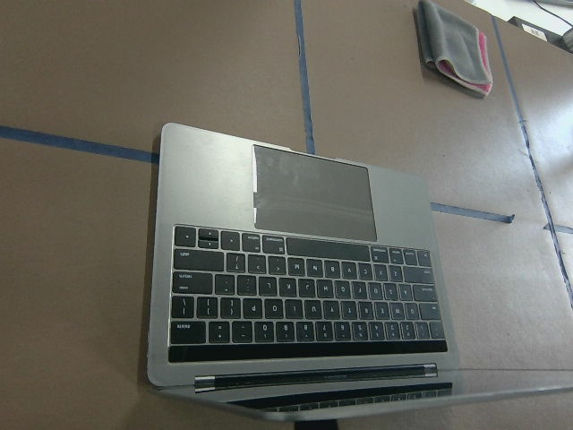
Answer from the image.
The keyboard @ (304,305) to point (274,102), how far (metres)? Leave out the unit. -> 0.214
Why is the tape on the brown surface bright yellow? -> It isn't yellow; the tape is blue.
Estimate the camera's range to point (20,262). Report lengths in metres. Leave out the unit. -> 0.286
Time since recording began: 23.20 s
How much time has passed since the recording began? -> 23.20 s have passed since the recording began.
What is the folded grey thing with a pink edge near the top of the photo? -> It looks like a folded cloth.
camera to point (274,102) distance pls
Report lengths in metres. Leave out the unit. -> 0.440
What's the range from the camera to the keyboard @ (304,305) (metres)? Leave out the unit. -> 0.366
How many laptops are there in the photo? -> Just one.
